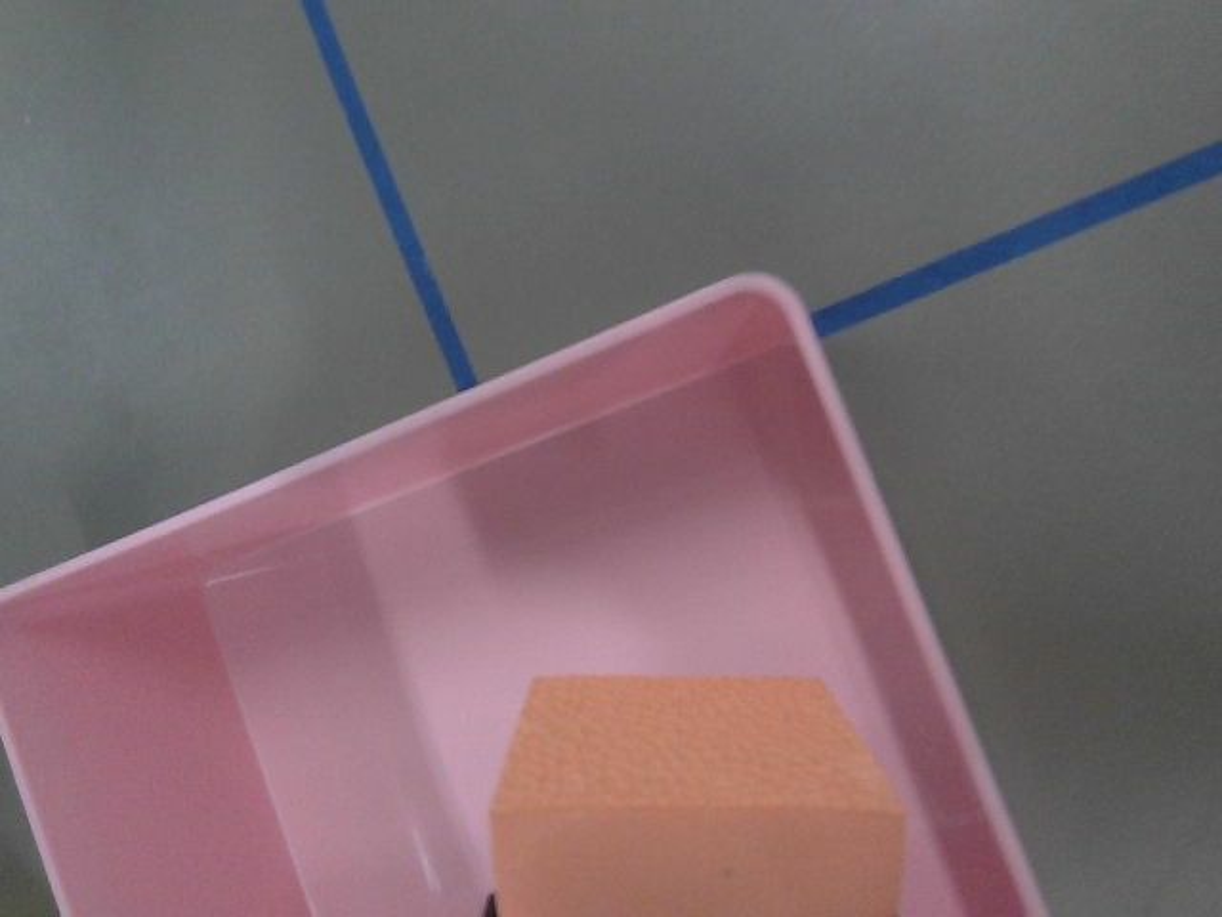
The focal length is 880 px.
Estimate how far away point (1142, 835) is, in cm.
30.0
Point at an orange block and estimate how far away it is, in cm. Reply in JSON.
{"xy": [695, 801], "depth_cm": 10.7}
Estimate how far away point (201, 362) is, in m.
0.414
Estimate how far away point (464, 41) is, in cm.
36.0
